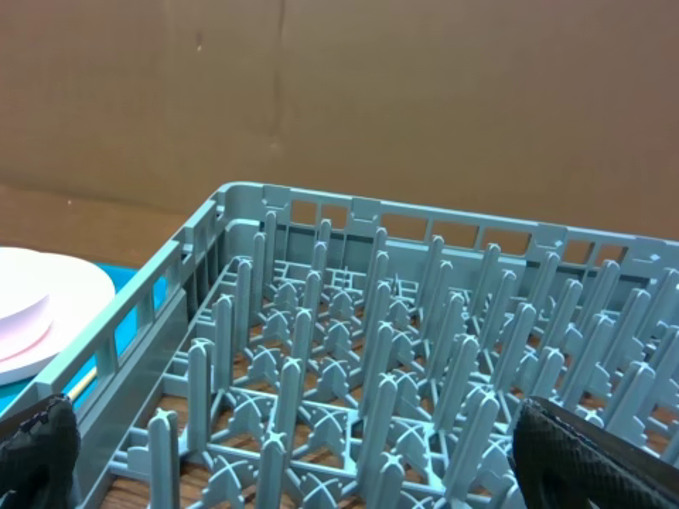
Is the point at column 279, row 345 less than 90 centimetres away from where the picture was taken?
Yes

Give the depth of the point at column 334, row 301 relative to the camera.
43.5 centimetres, roughly.

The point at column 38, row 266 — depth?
About 36.9 centimetres.

